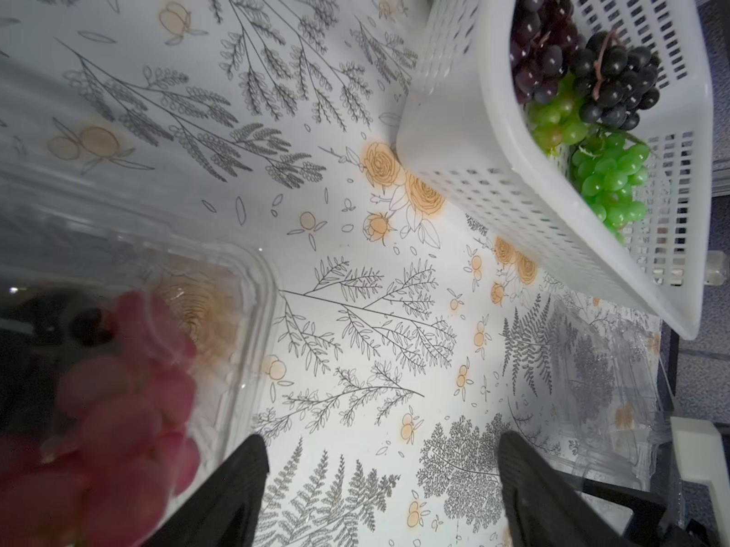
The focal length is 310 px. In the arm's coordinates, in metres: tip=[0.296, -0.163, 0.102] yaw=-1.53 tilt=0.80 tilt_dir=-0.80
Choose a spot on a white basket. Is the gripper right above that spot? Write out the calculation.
White basket: at (466, 147)
Going straight down, the gripper lands at: (279, 377)
Gap right in the picture ≈ 0.057 m
Gap up in the picture ≈ 0.105 m
Picture right, in the arm's axes = (cos(yaw), sin(yaw)) = (cos(-1.53), sin(-1.53)) = (0.041, -0.999)
Picture up, in the arm's axes = (-sin(yaw), cos(yaw)) = (0.999, 0.041)
Move = gap right × picture right + gap up × picture up = 0.057 × (0.041, -0.999) + 0.105 × (0.999, 0.041) = (0.107, -0.053) m
New position = tip + move = (0.296, -0.163) + (0.107, -0.053) = (0.403, -0.216) m
Distance to move = √(0.107² + (-0.053)²) = 0.119 m
Lined up (within 0.02 m)? 0.119 ≥ 0.02, so no
